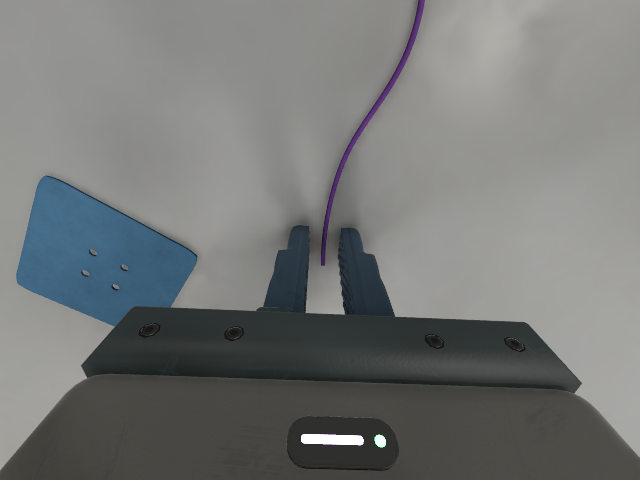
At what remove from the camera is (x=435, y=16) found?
11.4cm

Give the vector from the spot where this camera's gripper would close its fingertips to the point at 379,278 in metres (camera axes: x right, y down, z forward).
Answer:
(0.022, 0.015, -0.048)

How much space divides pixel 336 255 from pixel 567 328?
176mm

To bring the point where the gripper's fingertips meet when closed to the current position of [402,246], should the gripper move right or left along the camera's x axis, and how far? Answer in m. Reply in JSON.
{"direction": "right", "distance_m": 0.047}

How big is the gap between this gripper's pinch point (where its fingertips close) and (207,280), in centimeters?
8.0

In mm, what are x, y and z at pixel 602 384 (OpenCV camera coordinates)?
(230, 118, 226)

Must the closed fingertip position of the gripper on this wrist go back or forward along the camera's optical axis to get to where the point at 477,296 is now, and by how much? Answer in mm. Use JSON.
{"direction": "forward", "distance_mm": 19}

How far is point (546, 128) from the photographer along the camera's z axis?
13.5 cm

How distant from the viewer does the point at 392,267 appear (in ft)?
0.57

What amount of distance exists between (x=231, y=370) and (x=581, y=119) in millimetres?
183

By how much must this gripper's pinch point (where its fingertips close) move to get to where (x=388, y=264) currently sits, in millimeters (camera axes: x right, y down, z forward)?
(40, 14, 8)

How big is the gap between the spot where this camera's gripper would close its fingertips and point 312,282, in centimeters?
3.1

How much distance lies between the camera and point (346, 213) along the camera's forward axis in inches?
6.12

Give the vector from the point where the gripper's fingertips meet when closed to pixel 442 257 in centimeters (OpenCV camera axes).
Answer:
(7.2, 1.0, 0.5)

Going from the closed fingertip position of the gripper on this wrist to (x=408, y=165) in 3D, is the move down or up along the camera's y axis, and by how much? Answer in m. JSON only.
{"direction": "up", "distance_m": 0.039}

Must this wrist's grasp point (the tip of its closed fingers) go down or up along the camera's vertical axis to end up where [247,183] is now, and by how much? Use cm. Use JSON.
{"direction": "up", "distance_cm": 3.1}

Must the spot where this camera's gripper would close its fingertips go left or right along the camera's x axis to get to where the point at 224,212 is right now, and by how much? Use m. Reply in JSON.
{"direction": "left", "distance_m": 0.056}

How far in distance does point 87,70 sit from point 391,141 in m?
0.14

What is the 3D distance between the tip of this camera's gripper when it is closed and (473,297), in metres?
0.11

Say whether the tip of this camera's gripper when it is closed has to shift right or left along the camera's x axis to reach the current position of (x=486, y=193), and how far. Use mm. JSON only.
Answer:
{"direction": "right", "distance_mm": 88}
